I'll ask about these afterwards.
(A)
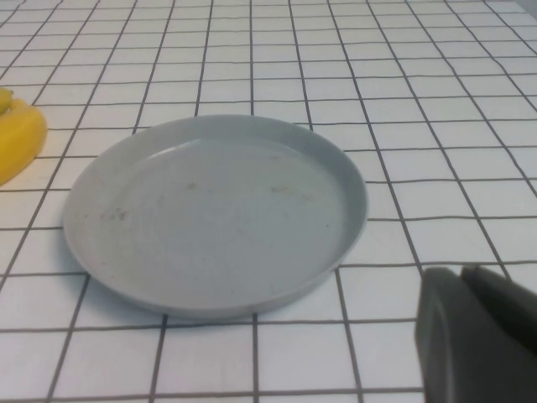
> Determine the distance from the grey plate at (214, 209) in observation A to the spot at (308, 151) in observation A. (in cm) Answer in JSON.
{"value_cm": 8.9}
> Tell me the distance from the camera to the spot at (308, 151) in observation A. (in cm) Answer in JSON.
{"value_cm": 38.5}
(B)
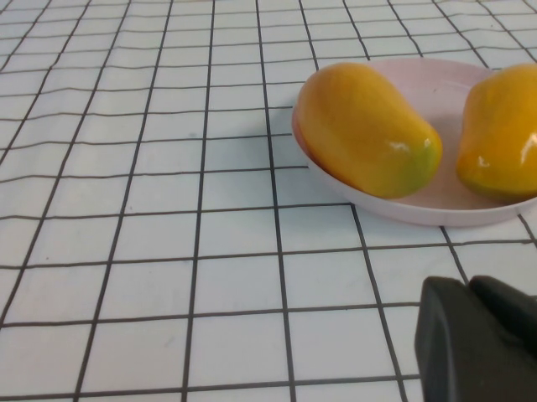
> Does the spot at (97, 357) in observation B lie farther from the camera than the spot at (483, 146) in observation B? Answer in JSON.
{"value": false}
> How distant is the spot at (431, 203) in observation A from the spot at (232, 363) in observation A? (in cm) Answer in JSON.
{"value_cm": 18.1}
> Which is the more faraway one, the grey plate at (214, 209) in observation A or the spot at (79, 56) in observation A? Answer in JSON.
{"value": "spot at (79, 56) in observation A"}
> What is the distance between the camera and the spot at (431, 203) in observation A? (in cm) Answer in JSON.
{"value_cm": 35.3}
